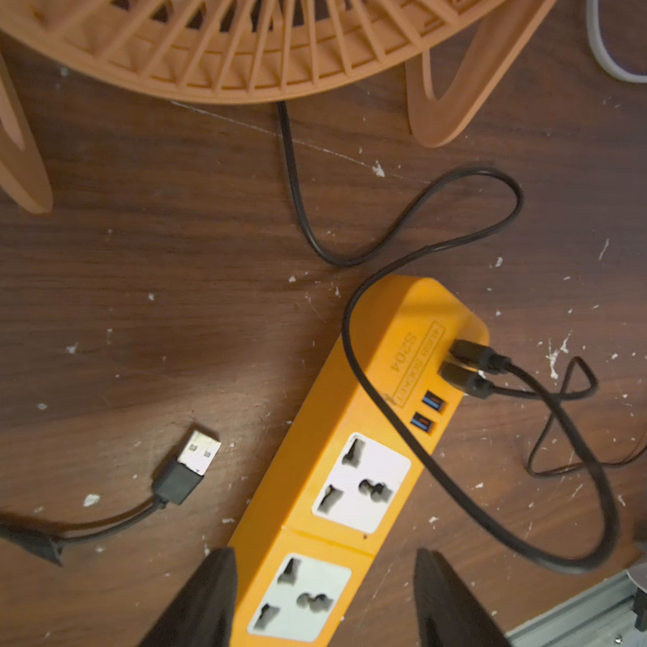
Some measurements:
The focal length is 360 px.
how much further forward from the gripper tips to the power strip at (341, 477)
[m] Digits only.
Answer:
0.045
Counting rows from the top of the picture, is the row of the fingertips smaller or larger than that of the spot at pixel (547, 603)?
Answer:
smaller
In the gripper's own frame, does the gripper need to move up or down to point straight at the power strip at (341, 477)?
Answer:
down
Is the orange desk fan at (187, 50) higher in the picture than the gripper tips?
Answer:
yes
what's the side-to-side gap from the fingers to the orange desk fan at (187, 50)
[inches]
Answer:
left by 1.3
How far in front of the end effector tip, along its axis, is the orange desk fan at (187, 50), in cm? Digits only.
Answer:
4.4
